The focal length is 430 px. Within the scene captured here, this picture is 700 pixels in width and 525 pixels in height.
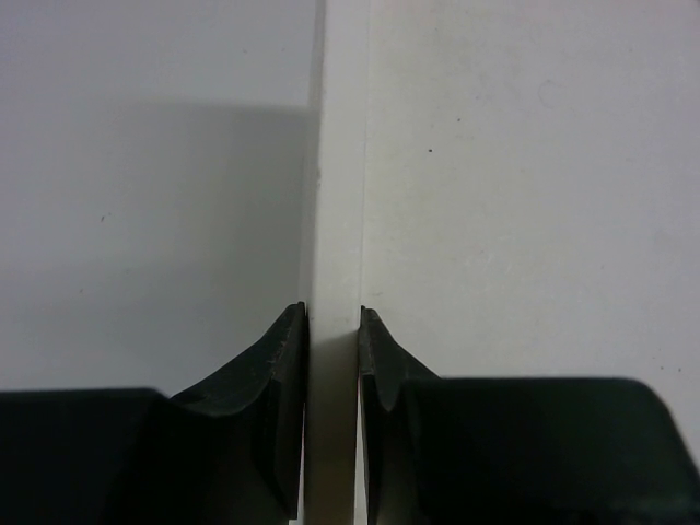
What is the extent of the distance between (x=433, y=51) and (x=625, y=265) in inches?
4.62

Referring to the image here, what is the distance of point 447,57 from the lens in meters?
0.170

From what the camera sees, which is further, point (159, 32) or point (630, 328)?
point (159, 32)

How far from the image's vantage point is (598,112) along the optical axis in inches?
7.03

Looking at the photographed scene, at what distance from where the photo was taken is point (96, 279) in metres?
0.367

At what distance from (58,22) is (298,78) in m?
0.214

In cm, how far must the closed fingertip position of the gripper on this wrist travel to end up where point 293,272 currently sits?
24.7

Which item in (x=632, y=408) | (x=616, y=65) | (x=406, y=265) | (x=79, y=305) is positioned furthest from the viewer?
(x=79, y=305)

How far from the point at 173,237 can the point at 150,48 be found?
6.88 inches

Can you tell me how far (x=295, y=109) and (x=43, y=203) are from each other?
0.771ft

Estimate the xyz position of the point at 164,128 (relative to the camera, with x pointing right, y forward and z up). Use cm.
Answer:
(-17.1, 38.3, 12.0)

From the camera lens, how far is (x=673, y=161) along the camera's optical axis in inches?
7.21

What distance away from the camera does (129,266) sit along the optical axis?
372 millimetres

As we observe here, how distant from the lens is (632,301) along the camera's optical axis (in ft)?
0.574

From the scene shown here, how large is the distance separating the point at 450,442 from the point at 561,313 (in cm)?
15.5

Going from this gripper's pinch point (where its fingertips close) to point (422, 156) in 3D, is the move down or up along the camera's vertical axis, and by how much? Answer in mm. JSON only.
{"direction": "up", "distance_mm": 59}

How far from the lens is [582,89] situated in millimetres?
178

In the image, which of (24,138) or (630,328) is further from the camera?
(24,138)

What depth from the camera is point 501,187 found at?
0.169 metres

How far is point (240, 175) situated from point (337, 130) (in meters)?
0.283

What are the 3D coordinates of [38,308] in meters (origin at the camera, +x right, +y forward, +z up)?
(-0.267, 0.359, -0.040)

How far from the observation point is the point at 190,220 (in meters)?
0.381

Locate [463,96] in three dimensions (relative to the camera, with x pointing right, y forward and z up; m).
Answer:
(0.043, 0.170, 0.066)

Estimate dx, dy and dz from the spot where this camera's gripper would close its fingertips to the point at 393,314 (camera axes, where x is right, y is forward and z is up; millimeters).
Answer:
(21, 8, -1)

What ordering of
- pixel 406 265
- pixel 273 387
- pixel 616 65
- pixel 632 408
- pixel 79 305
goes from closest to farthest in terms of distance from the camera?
pixel 632 408, pixel 273 387, pixel 406 265, pixel 616 65, pixel 79 305

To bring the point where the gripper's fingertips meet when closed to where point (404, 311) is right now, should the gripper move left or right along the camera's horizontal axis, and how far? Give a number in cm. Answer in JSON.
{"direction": "right", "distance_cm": 2.5}

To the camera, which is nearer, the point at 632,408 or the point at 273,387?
the point at 632,408
